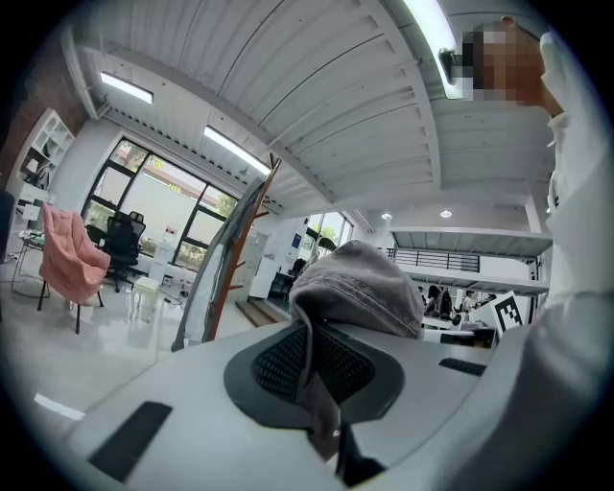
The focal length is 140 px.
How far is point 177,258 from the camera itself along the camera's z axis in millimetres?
2758

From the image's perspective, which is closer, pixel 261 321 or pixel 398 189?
pixel 398 189

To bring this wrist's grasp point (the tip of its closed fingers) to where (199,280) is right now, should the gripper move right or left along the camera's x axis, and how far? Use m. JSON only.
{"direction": "left", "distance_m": 0.547}

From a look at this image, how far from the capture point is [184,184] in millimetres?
2729

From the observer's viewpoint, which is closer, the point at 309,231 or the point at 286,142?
the point at 286,142

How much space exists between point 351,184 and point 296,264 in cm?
330.4

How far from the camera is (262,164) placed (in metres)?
2.050

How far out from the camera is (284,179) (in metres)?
2.958

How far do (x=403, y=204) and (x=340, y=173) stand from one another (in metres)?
1.222

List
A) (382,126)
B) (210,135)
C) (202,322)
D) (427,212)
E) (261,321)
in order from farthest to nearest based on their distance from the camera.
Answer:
1. (427,212)
2. (261,321)
3. (210,135)
4. (382,126)
5. (202,322)

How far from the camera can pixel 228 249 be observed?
2.341ft

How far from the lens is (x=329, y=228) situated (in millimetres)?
6469

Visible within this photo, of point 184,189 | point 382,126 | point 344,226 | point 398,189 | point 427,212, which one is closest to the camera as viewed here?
point 382,126

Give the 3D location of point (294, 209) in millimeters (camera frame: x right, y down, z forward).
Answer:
(-401, -1025, 3964)

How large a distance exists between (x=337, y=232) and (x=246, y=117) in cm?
588.7

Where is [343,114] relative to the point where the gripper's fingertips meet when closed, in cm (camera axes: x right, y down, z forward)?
(39.9, -157.0, 119.9)

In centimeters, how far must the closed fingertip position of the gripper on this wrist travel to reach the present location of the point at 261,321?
279.6

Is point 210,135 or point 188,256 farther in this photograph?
point 188,256

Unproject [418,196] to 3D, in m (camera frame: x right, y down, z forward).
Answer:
(1.704, -0.777, 1.870)

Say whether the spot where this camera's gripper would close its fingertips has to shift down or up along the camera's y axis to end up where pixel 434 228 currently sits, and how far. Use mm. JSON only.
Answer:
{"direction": "up", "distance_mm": 233}

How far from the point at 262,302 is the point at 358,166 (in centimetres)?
356.2

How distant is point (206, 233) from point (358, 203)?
3631mm

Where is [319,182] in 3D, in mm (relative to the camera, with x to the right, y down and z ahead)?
(224, -1241, 2694)

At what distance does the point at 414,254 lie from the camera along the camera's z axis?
633.0 centimetres

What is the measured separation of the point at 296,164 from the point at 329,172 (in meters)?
0.582

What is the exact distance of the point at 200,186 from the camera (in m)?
2.995

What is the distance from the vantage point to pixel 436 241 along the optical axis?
4.465 ft
